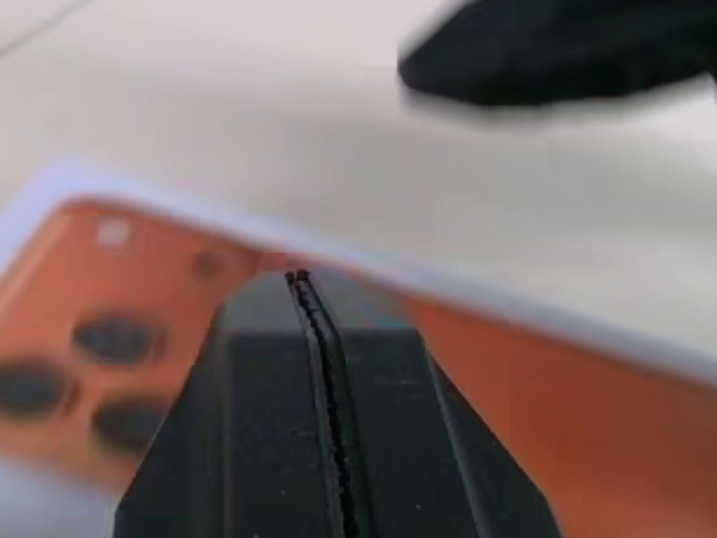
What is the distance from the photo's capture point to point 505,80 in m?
0.177

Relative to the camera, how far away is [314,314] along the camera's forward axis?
8.1 centimetres

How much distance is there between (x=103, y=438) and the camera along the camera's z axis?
0.130m

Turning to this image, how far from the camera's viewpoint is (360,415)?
0.068 metres

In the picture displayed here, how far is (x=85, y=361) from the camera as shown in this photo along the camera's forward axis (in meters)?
0.143

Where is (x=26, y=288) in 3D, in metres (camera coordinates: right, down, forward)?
(-0.056, 0.004, 0.150)

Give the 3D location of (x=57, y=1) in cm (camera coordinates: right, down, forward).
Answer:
(-11.8, -10.6, 34.7)

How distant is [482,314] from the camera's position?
0.188m

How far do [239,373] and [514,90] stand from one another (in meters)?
0.121

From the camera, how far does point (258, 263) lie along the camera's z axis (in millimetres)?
172

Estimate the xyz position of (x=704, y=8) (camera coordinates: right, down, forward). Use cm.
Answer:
(6.3, -4.8, 17.9)

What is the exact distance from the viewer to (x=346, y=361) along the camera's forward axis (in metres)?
0.073

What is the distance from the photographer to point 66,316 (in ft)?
0.492
